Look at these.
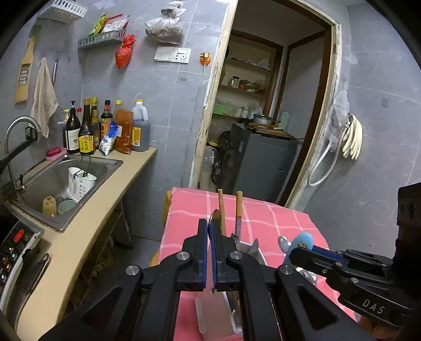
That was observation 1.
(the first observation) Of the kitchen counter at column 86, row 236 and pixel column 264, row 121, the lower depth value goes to the kitchen counter at column 86, row 236.
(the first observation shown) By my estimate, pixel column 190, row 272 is 7.1 centimeters from the camera.
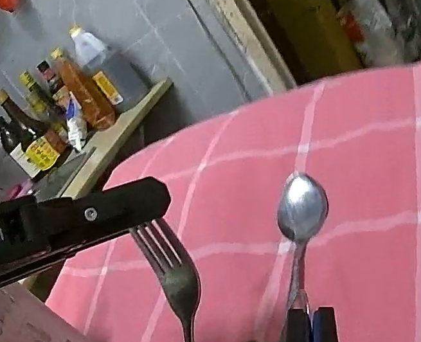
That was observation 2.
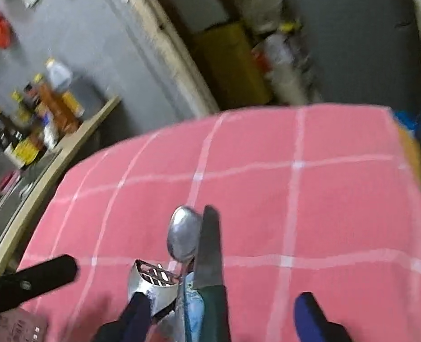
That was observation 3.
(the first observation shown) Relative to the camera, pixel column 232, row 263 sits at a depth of 7.4 centimeters.
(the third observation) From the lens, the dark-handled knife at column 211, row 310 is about 17.0 centimeters away.
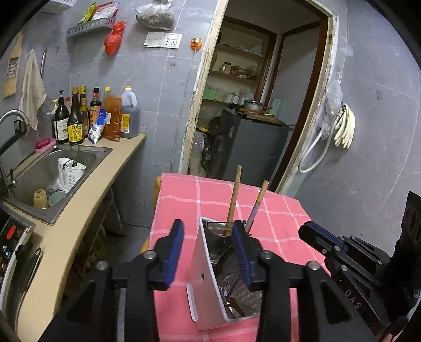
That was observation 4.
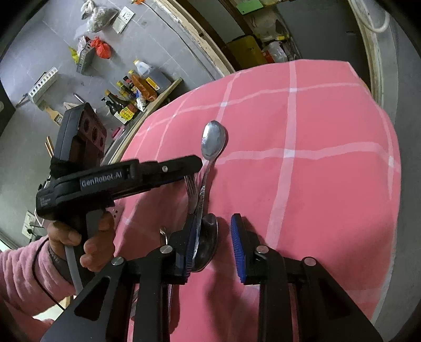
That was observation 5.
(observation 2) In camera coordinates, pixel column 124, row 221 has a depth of 15.9 centimeters.
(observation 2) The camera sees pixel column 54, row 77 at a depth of 104.6 centimeters.
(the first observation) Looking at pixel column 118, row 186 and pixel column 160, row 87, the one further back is pixel column 160, row 87.
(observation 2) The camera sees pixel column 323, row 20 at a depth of 155.1 centimeters.
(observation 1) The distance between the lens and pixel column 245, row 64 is 161.2 centimeters.
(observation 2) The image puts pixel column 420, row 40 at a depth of 147.1 centimeters.
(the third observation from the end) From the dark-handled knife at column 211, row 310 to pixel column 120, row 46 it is 78.3 centimeters.
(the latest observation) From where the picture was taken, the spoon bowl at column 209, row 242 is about 11.1 centimeters away.
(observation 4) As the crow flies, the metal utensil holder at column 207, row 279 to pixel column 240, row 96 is 217.1 centimeters.
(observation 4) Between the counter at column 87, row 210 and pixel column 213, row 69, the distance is 207.5 centimeters.
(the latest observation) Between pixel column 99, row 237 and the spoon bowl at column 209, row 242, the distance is 10.2 centimeters.
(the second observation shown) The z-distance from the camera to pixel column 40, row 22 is 98.3 centimeters.
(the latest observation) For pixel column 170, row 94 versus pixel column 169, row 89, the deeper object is pixel column 170, row 94.
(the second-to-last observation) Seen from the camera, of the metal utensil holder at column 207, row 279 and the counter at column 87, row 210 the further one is the counter.
